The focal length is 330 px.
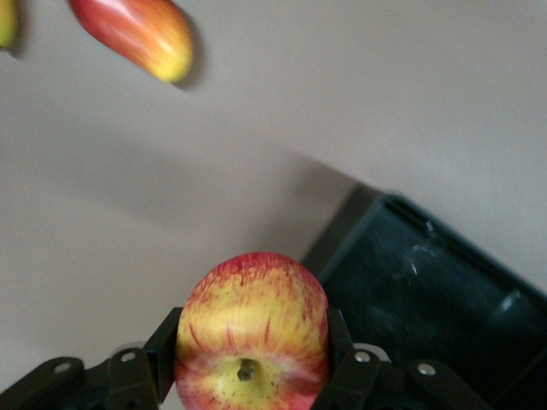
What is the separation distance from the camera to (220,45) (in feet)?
1.023

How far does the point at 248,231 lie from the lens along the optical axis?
35.9 centimetres

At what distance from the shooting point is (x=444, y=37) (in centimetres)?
30.4

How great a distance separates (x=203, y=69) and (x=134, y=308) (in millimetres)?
278

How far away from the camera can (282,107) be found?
32.5cm

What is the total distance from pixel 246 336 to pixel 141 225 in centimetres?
27.9

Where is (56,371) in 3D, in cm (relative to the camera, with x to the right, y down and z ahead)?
(-6.7, 5.0, 10.1)

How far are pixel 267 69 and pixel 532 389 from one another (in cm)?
45.8

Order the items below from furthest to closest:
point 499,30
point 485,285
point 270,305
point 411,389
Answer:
point 485,285, point 499,30, point 270,305, point 411,389

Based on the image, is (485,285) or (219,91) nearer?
(219,91)

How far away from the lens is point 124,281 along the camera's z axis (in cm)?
37.8

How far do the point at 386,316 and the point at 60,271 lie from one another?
1.241ft

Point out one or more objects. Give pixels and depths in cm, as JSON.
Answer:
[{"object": "red-yellow apple", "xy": [253, 328], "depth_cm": 12.0}, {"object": "box", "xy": [444, 289], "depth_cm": 36.7}]

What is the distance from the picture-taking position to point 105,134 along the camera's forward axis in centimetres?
33.7

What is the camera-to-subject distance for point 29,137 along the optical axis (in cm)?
34.0

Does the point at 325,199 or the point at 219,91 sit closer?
the point at 219,91

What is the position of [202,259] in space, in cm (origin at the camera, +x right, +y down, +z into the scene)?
(-8.2, 5.6, 36.8)

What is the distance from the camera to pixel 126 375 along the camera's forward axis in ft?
0.331
